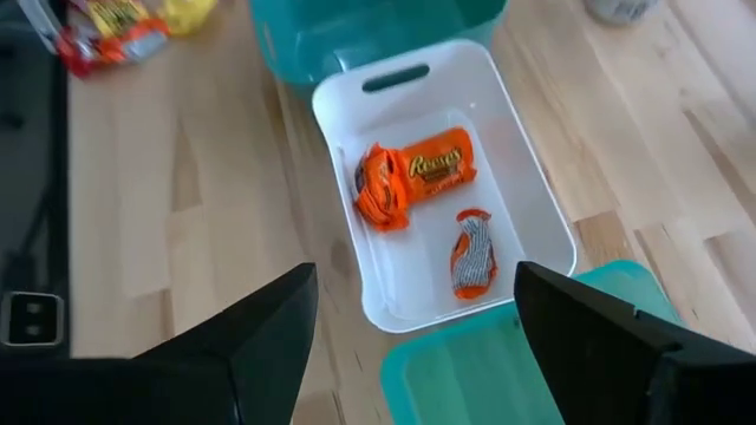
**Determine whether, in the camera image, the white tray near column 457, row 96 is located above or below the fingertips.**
above

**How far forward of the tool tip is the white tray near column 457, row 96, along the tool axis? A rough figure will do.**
10 in

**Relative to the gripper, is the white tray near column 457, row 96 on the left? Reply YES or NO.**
NO

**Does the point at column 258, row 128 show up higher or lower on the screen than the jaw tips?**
higher

